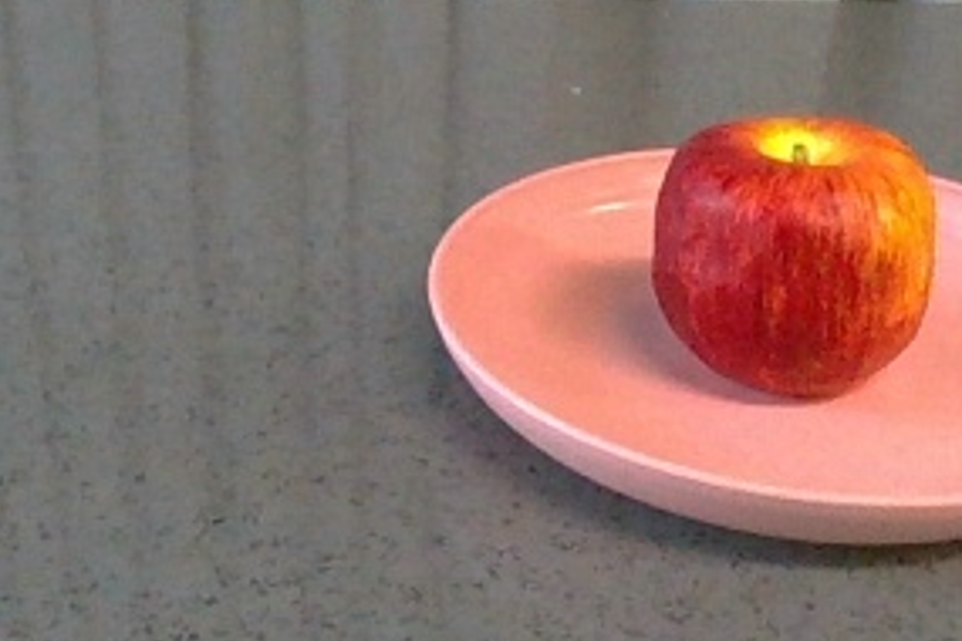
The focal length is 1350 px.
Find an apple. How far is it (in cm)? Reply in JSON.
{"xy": [791, 220], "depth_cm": 31.5}
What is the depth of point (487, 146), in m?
0.527
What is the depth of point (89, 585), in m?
0.292
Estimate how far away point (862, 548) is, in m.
0.303
